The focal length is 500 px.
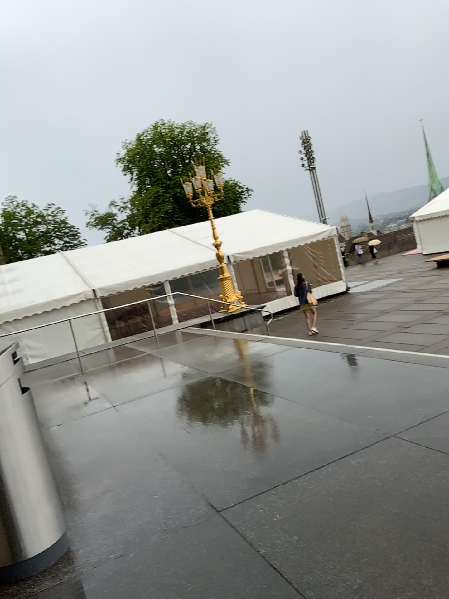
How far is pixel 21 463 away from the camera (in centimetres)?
276

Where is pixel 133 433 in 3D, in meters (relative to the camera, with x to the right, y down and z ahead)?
(-0.87, 1.27, 4.72)

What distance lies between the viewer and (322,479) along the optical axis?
3.12m

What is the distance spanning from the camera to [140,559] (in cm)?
271

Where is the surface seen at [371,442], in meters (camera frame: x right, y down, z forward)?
(1.03, 1.01, 3.51)

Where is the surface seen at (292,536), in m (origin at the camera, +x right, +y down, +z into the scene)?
(0.35, 1.23, 2.60)

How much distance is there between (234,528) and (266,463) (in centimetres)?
79

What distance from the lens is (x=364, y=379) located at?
498cm

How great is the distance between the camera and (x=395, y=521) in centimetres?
251

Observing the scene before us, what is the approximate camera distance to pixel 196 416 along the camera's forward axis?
4.80 meters

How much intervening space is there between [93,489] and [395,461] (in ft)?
7.05

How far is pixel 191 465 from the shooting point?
3762 millimetres

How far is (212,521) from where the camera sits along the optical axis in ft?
9.59

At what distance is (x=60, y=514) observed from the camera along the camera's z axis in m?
3.29
